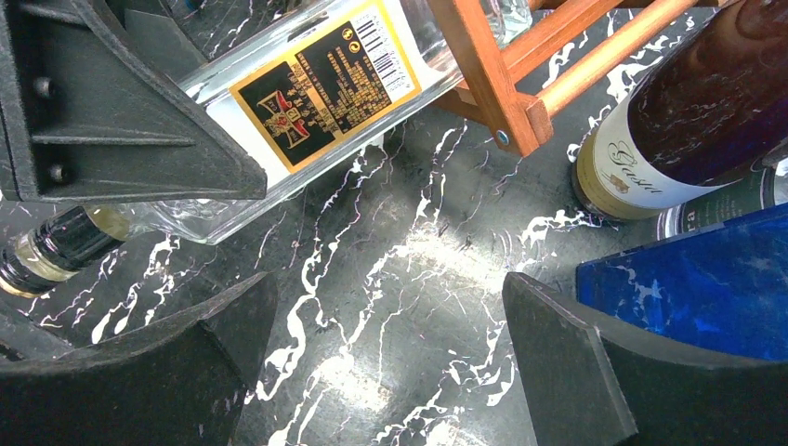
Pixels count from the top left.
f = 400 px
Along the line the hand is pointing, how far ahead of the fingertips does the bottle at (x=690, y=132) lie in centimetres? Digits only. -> 7.4
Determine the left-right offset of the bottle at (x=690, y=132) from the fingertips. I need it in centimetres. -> 14.5 right
